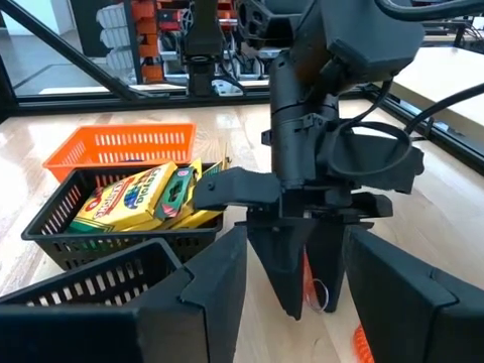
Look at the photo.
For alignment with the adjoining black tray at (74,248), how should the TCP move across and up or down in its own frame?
Go 16.3 cm to the left and 8.5 cm down.

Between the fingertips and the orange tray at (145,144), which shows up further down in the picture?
In the picture, the fingertips appear further down.

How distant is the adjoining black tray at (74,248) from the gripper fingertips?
Roughly 22.5 cm.

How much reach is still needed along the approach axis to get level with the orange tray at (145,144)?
33.7 cm from the fingertips.

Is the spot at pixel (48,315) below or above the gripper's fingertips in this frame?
The spot at pixel (48,315) appears below the gripper's fingertips in the frame.

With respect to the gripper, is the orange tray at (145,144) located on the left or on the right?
For the orange tray at (145,144), it's left.

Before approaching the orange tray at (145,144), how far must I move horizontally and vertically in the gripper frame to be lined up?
The in-plane displacement from the gripper axis to the orange tray at (145,144) amounts to 17.1 cm to the left and 5.0 cm down.

